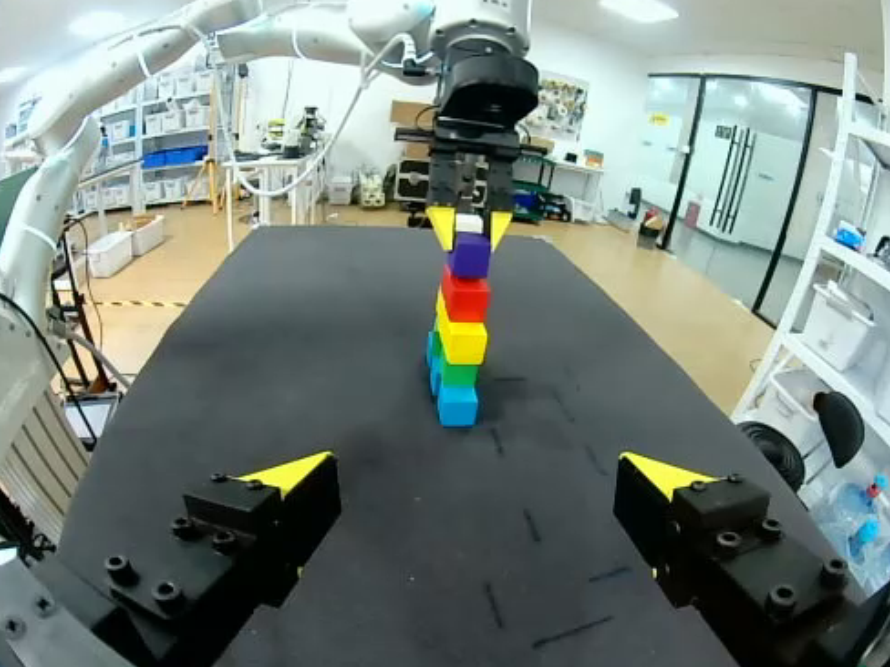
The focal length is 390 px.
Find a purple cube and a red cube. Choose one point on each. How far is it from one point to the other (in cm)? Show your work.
Purple cube: pixel (469, 256), depth: about 31.0 cm
Red cube: pixel (465, 296), depth: about 31.0 cm
Difference across the image: about 3.3 cm
Depth difference = 31.0 - 31.0 = 0.0 cm
Total distance = sqrt(difference across the image^2 + depth difference^2) = sqrt(3.3^2 + 0.0^2) = 3.3 cm
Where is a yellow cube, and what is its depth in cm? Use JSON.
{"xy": [465, 338], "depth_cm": 31.1}
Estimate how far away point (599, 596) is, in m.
0.206
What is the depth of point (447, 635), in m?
0.172
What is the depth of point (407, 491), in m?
0.266
